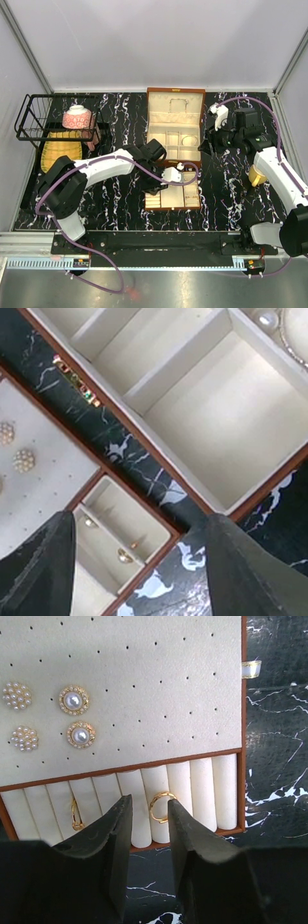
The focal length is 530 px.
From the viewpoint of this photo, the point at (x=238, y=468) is 12.3 inches away.
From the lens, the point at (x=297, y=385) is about 11.6 inches away.
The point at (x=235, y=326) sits 12.2 inches from the camera.
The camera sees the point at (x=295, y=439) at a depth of 12.1 inches.
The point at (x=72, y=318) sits 13.5 inches from the camera.
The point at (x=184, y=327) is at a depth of 12.9 inches.
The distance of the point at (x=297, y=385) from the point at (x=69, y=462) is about 5.6 inches.
